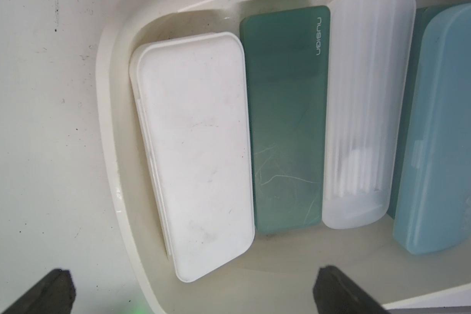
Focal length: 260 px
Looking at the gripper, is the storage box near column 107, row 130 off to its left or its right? Left, that's it.
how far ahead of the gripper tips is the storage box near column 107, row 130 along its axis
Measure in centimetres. 8.4 cm from the fingertips.
